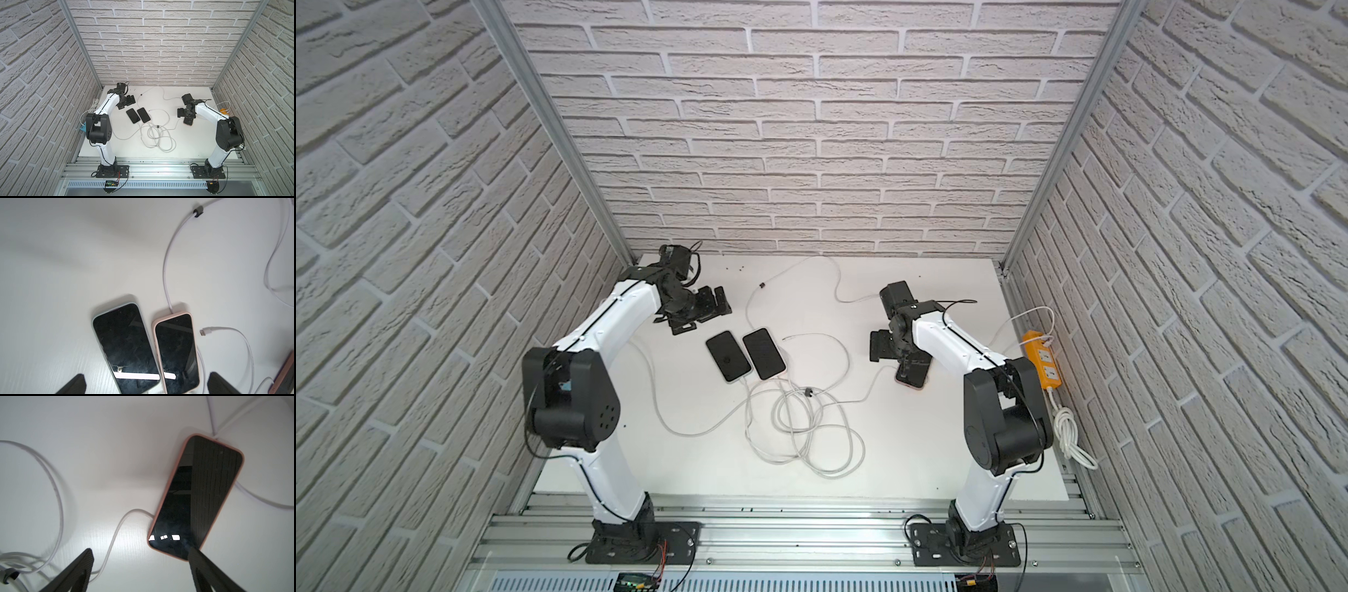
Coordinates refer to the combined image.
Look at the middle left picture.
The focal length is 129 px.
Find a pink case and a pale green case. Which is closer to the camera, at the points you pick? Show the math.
Pink case: pixel (176, 354), depth ≈ 23.7 cm
Pale green case: pixel (126, 350), depth ≈ 20.8 cm
Depths: 20.8 < 23.7
Closer to the camera: pale green case
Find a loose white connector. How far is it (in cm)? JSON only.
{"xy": [203, 333], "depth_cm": 26.0}
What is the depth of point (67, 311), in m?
0.181
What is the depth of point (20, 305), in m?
0.163
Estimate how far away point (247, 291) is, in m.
0.282
